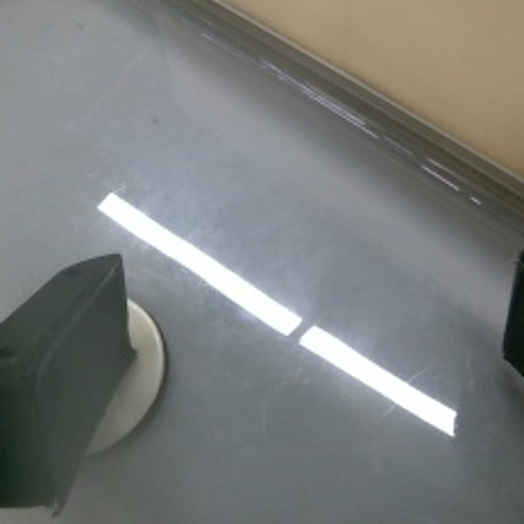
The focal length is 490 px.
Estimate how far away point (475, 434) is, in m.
0.10
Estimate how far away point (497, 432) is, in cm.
9.9
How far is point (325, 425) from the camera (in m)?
0.10
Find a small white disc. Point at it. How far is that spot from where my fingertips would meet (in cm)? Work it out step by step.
Where the fingertips would meet: at (312, 279), depth ≈ 11.2 cm
Small white disc: at (137, 373), depth ≈ 10.4 cm
Ahead = object depth - fingertip depth = 10.4 - 11.2 = -0.8 cm
Right of the fingertips ≈ -3.8 cm
Down from the fingertips ≈ 1.9 cm
Distance = √(ahead² + right² + down²) = √((-0.8)² + (-3.8)² + 1.9²) = 4.3 cm
